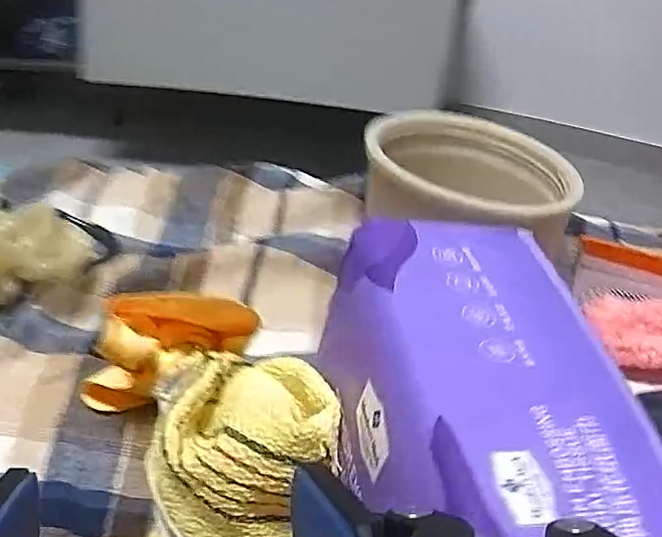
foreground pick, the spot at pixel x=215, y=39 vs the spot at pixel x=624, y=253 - The spot at pixel x=624, y=253
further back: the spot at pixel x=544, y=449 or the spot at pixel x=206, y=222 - The spot at pixel x=206, y=222
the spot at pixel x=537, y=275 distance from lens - 21.8 centimetres
